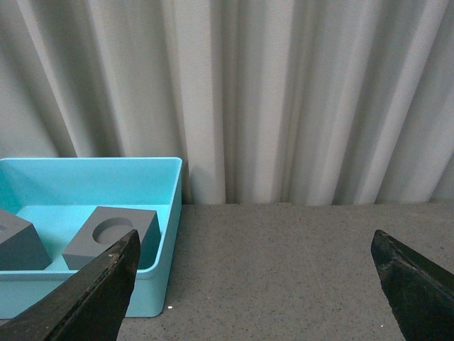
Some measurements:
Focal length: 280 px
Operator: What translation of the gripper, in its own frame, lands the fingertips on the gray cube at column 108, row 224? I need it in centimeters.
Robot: It's 17.4 cm to the left, 18.5 cm down and 22.6 cm forward in the gripper's frame.
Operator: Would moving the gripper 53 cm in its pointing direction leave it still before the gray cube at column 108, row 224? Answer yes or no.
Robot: no
